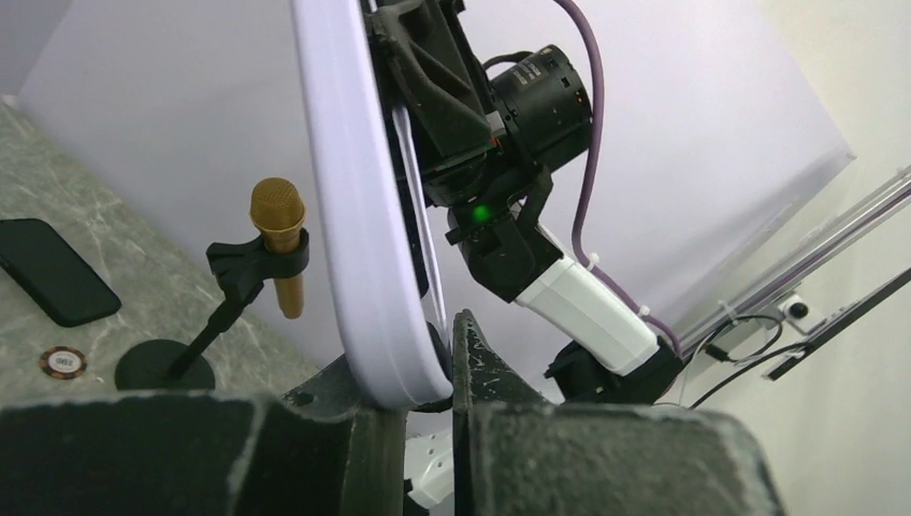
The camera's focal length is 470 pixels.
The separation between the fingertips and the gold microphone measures three hundred ten millimetres.
